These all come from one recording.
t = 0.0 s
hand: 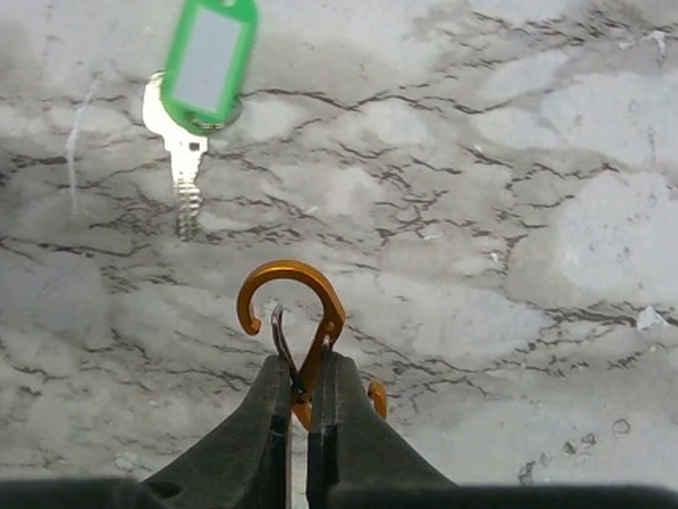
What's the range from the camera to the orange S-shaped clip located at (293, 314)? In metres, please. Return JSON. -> {"answer_m": 0.201}
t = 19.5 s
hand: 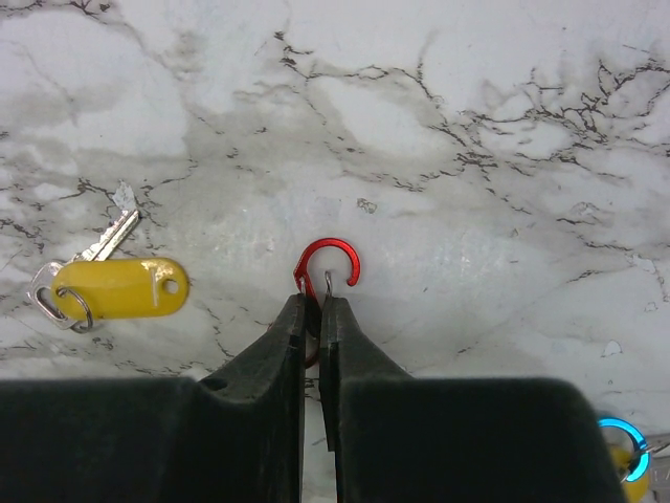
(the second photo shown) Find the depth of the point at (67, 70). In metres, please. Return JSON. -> {"answer_m": 0.153}
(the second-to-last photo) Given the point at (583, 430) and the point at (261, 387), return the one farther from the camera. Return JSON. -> {"answer": "point at (583, 430)"}
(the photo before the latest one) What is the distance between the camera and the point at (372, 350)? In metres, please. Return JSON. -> {"answer_m": 0.202}
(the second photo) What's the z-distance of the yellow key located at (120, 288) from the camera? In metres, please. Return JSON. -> {"answer_m": 0.151}
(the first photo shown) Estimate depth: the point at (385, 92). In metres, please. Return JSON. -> {"answer_m": 0.201}
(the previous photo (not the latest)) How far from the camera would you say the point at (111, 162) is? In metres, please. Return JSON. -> {"answer_m": 0.197}
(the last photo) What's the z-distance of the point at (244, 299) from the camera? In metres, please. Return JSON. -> {"answer_m": 0.155}
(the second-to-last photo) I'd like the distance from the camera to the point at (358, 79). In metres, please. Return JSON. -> {"answer_m": 0.201}
